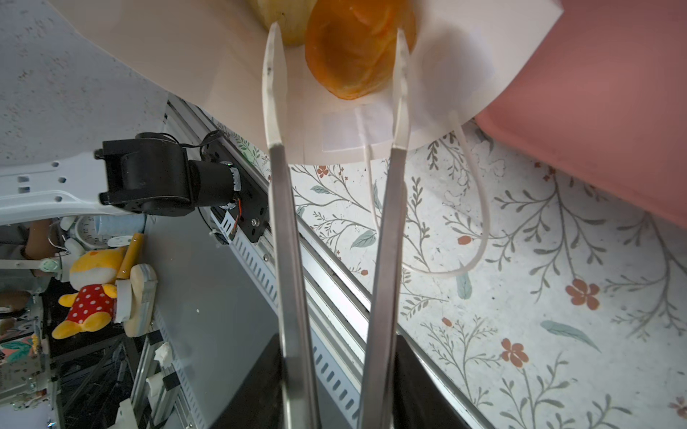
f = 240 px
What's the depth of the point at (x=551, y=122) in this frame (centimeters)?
17 centimeters.

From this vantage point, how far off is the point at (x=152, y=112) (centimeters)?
52 centimeters.

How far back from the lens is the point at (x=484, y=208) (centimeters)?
20 centimeters.

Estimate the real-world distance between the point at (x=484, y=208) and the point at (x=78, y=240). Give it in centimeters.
90 centimeters.

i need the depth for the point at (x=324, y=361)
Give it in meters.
0.30 meters.

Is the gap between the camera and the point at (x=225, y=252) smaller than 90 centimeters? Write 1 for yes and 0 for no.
1

